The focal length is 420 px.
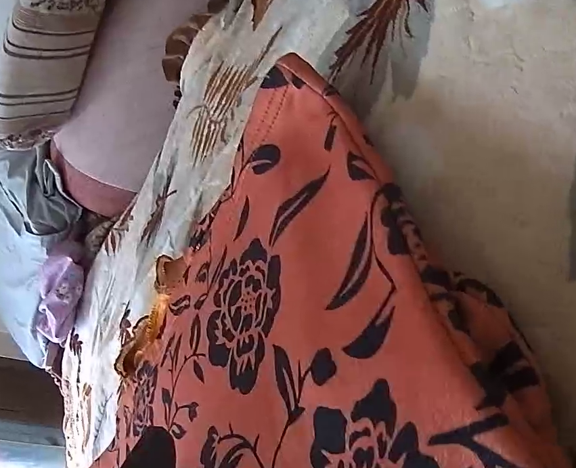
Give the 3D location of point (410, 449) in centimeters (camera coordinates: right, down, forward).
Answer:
(2.9, 5.0, 8.6)

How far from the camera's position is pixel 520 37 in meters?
0.13

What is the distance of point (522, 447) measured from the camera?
63 millimetres

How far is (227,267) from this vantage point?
235mm

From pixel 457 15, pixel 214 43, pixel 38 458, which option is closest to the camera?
pixel 457 15

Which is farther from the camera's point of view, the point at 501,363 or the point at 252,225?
the point at 252,225

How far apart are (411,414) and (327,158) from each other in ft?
0.37

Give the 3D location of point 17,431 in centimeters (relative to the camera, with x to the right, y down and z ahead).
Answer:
(-89.9, 59.0, 103.4)

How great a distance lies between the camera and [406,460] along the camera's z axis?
86 mm

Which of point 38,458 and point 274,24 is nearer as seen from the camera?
point 274,24

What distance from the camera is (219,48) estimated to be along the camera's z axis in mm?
474

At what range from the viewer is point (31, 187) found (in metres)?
0.71

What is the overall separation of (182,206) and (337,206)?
27.8cm

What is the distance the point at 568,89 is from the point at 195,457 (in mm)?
242

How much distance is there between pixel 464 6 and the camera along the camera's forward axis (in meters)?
0.16

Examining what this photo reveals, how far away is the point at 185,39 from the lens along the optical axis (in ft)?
1.70

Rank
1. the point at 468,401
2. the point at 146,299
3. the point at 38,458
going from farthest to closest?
the point at 38,458, the point at 146,299, the point at 468,401

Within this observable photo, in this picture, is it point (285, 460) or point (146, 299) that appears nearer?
point (285, 460)

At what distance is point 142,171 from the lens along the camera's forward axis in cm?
66.3

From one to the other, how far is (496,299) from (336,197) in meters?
0.07

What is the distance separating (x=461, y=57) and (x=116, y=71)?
55.9cm

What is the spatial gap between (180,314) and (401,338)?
0.714ft

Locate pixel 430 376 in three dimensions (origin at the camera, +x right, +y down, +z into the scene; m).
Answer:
(0.034, 0.032, 0.089)
